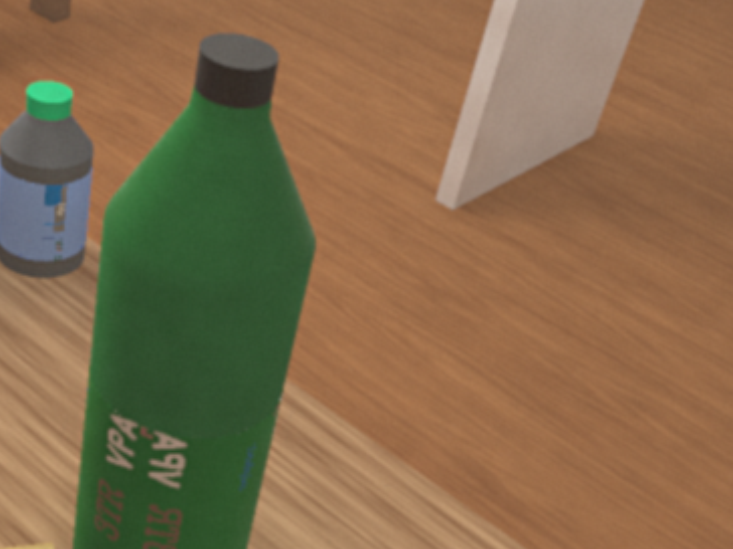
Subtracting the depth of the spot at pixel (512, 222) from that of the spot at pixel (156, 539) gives -71.4 inches.
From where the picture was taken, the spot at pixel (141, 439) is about 19.4 inches away.
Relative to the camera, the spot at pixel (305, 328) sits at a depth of 75.3 inches.
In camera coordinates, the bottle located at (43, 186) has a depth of 30.3 inches.
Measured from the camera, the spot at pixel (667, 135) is 110.8 inches away.
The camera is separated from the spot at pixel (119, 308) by 18.4 inches.
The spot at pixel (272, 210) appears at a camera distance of 17.9 inches.
